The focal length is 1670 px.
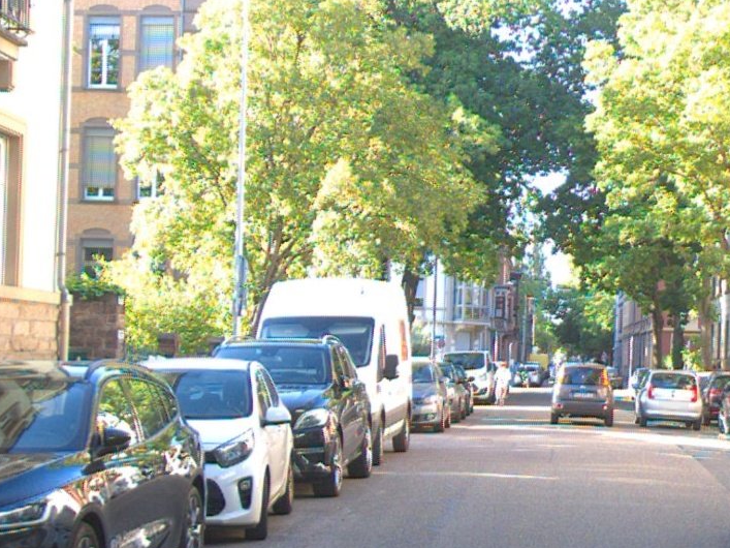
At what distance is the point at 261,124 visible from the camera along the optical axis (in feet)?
134

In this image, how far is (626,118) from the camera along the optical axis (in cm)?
4092

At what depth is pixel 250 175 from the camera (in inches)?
1604

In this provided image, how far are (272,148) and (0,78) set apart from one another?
75.5 ft

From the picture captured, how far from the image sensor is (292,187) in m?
40.6

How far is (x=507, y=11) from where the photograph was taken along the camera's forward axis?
7131 centimetres

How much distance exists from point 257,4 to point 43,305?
19.6m

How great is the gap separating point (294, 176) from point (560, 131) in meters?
29.6

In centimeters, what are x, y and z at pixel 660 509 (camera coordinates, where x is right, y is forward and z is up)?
(307, 1718, -235)

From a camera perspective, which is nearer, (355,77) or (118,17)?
(355,77)

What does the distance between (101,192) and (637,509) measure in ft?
175

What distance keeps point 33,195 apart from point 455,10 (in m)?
48.2

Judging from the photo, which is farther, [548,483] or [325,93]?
[325,93]

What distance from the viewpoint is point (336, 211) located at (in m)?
39.9

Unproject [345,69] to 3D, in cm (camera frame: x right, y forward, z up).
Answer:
(-44, 4131, 472)

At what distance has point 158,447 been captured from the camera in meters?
11.0

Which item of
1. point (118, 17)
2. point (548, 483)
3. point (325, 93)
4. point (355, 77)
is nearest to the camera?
point (548, 483)

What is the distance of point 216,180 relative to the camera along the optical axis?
1728 inches

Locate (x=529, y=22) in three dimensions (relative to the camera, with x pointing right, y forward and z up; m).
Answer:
(6.98, 71.20, 10.20)

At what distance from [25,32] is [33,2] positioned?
508 millimetres

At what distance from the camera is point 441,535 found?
14.8 metres

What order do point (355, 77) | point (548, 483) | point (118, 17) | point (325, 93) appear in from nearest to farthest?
1. point (548, 483)
2. point (325, 93)
3. point (355, 77)
4. point (118, 17)
